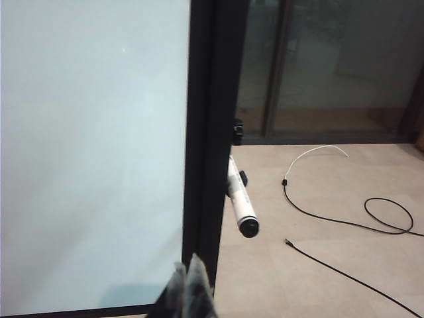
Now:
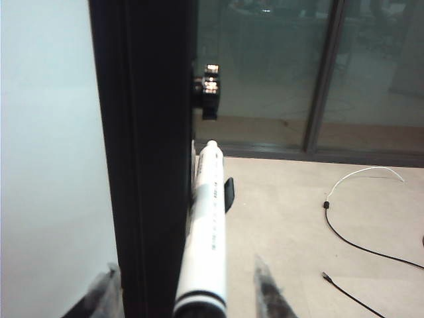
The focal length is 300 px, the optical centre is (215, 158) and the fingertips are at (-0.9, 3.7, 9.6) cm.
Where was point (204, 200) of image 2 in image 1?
[236, 183]
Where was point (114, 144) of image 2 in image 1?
[193, 159]
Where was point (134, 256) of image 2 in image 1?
[194, 215]
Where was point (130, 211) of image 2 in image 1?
[197, 190]
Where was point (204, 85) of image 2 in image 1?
[236, 130]
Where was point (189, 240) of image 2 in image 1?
[235, 200]
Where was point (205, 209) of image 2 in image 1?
[238, 187]
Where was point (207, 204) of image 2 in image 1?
[238, 184]
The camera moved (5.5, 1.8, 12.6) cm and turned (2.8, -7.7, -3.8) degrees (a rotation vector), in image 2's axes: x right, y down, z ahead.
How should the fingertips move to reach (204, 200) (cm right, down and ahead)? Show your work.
Match in image 1: (236, 183)
Lens distortion: small
Without the rotation = (236, 183) rotated by (-2.8, 7.7, 3.8) degrees = (275, 201)
Disparity in x = 275 − 204 = 71 px
Pixels from centre = 275 − 215 = 60 px
Depth = (focal length × move right − pixels from centre × move ahead) / disparity = (300 × 5.5 − 60 × 12.6) / 71 = (1650 − 756) / 71 = 894 / 71 = 12.6 cm
Right of the camera = (x − centre x) × depth / focal length = (204 − 215) × 12.6 / 300 = -0.5 cm
Down from the camera = (y − centre y) × depth / focal length = (200 − 158) × 12.6 / 300 = 1.8 cm
From the fingertips = (right, down, depth) − fingertips = (-0.5, 1.8, 12.6) − (-0.9, 3.7, 9.6) = (0.4, -1.9, 3.0) cm
Would the fingertips close on that exact spot? no
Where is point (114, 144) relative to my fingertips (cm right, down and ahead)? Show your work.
Match in image 1: (193, 159)
Lens distortion: small
Without the rotation = (193, 159) rotated by (-2.8, 7.7, 3.8) degrees = (233, 174)
Disparity in x = 233 − 114 = 119 px
Pixels from centre = 233 − 215 = 18 px
Depth = (focal length × move right − pixels from centre × move ahead) / disparity = (300 × 5.5 − 18 × 12.6) / 119 = (1650 − 226.8) / 119 = 1423.2 / 119 = 12.0 cm
Right of the camera = (x − centre x) × depth / focal length = (114 − 215) × 12.0 / 300 = -4.0 cm
Down from the camera = (y − centre y) × depth / focal length = (144 − 158) × 12.0 / 300 = -0.6 cm
From the fingertips = (right, down, depth) − fingertips = (-4.0, -0.6, 12.0) − (-0.9, 3.7, 9.6) = (-3.1, -4.3, 2.4) cm
Would the fingertips close on that exact spot? no
